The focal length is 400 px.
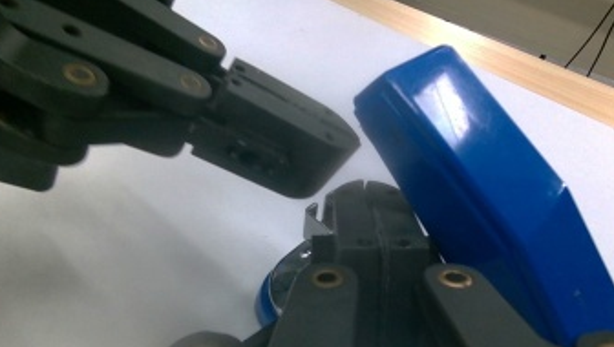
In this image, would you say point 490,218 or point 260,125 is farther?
point 260,125

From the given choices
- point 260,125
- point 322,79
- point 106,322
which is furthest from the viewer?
point 322,79

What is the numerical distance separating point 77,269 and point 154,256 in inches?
1.08

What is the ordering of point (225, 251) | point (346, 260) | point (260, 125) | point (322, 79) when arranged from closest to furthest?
point (346, 260)
point (260, 125)
point (225, 251)
point (322, 79)

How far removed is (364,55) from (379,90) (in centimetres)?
22.0

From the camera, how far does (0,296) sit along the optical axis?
0.473ft

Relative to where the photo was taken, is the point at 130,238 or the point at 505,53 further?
the point at 505,53

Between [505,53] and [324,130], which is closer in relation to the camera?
[324,130]

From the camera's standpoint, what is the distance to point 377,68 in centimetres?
26.6

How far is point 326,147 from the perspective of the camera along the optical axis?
0.339 feet

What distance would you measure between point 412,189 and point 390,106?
0.02 metres

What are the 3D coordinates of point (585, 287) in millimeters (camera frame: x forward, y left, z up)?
(68, -50, -21)

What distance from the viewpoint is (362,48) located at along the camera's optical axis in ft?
0.93

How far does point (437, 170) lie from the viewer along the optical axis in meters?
0.07

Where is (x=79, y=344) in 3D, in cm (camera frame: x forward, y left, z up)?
(13.2, 7.4, -5.6)

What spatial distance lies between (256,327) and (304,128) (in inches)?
2.97

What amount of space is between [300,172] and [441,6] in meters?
1.41

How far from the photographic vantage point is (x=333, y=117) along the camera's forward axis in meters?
0.11

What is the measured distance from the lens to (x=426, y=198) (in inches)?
2.78

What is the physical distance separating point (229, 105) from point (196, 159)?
0.11 meters

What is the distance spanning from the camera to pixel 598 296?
0.07m

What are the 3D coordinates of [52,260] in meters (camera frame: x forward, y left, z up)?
(0.155, 0.097, -0.033)

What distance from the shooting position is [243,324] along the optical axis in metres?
0.14
